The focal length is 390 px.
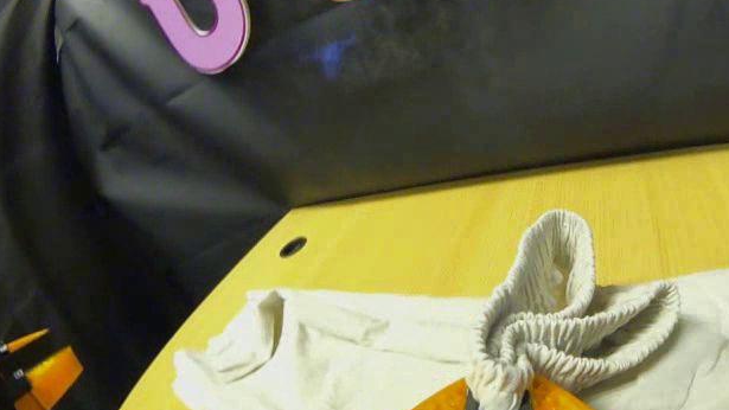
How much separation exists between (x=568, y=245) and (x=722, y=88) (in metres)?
0.404

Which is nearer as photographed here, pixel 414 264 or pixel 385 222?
pixel 414 264

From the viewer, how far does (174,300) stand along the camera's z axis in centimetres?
95.5

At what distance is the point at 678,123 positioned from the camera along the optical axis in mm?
364

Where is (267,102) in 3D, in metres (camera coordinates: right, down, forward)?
(-0.177, -0.195, 0.629)

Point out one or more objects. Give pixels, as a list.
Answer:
- elastic waist (558, 316)

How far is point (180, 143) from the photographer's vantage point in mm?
767

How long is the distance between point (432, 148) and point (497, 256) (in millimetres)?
250

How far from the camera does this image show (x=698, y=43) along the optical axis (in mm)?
289

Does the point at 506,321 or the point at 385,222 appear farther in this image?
the point at 385,222

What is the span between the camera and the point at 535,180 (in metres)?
0.506

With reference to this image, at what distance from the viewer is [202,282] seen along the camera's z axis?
1.024m

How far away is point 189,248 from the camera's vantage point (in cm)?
95.3

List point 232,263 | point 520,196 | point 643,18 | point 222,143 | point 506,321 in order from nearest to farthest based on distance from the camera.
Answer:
point 506,321
point 643,18
point 520,196
point 222,143
point 232,263

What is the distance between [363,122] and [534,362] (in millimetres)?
522

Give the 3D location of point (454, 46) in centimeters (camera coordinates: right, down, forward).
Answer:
(10.6, -24.2, 46.3)

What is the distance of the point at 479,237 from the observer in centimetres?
44.8

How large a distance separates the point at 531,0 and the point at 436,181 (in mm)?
354
